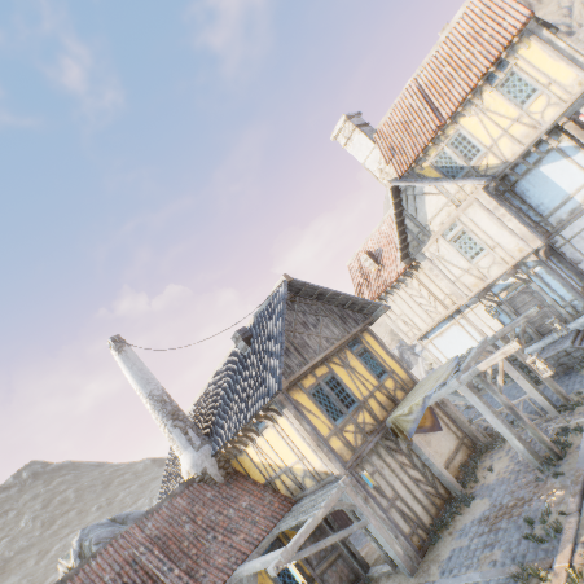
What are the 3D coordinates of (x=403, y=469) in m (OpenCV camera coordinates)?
(3.40, 5.54, 12.95)

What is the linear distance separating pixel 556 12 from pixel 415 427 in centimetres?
9837

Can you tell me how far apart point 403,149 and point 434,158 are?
156 cm

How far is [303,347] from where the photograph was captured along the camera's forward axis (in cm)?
1379

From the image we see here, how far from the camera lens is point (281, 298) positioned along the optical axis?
1408 cm

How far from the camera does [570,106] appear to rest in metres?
15.6

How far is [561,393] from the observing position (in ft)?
42.9

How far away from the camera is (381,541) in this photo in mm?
11162

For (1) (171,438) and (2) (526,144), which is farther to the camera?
(2) (526,144)

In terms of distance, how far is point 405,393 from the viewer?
50.1 feet

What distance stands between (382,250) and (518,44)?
1050 cm

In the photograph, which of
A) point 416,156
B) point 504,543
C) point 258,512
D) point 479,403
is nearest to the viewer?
point 504,543

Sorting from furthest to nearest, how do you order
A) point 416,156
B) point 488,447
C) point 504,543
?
1. point 416,156
2. point 488,447
3. point 504,543

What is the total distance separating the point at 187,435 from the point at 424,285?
13.5 meters

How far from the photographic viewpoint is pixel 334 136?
889 inches

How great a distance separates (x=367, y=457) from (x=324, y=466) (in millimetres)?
1415

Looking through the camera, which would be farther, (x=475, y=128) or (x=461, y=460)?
(x=475, y=128)

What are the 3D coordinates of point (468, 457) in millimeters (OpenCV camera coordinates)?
(6059, 5814, 14765)

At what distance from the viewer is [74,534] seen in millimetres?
72107

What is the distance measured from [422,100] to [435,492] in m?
15.6

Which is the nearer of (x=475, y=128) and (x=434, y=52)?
(x=475, y=128)

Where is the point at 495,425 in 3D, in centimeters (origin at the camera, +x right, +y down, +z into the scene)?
(546, 366, 1164)

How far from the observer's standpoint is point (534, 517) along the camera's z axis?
960 centimetres
